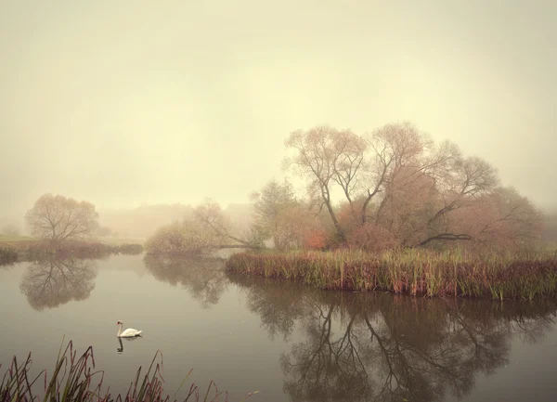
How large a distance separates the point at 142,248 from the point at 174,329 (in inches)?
1736

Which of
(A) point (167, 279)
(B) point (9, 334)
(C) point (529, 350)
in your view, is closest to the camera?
(C) point (529, 350)

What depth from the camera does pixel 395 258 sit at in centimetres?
1633

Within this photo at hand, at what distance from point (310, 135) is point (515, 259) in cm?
1934

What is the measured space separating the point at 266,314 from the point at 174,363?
520 cm

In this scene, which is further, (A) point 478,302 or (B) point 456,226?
(B) point 456,226

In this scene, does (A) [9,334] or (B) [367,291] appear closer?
(A) [9,334]

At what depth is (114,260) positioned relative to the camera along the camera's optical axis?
1351 inches

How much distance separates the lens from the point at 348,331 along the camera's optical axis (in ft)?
32.2

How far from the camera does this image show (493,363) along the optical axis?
738cm

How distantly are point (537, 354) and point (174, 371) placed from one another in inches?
360

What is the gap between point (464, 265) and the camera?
14305 mm

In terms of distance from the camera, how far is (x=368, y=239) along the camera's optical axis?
25109 millimetres

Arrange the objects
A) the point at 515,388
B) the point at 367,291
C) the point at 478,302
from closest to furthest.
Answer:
the point at 515,388 → the point at 478,302 → the point at 367,291

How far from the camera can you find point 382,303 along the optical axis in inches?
516

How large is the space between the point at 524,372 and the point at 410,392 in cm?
293

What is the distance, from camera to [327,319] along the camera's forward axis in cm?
1113

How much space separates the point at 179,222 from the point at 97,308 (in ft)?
84.6

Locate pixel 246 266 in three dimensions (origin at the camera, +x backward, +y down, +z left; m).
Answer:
(-22.47, 4.88, 2.37)

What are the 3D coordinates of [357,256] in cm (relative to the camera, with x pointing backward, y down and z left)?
(-1739, 319, -454)

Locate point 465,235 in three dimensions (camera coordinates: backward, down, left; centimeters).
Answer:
(-2466, 279, -1519)

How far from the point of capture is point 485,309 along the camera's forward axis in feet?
38.3

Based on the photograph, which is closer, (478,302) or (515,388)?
(515,388)
